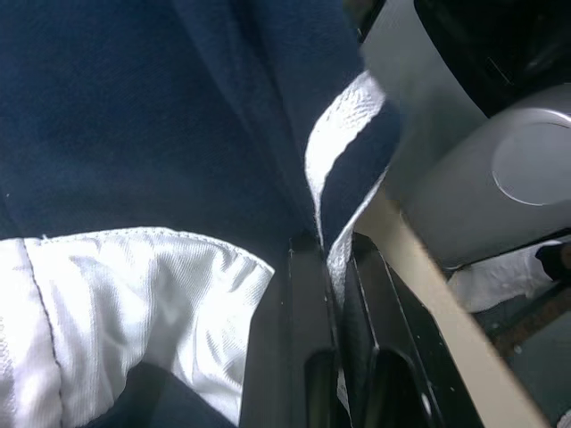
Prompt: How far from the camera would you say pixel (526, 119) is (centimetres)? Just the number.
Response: 23.0

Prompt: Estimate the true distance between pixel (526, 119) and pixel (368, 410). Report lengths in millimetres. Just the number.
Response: 243

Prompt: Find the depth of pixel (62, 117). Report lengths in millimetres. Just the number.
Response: 90

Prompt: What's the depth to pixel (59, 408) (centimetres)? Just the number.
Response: 8.4

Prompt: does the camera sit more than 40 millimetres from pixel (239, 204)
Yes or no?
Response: yes

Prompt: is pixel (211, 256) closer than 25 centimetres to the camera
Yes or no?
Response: yes

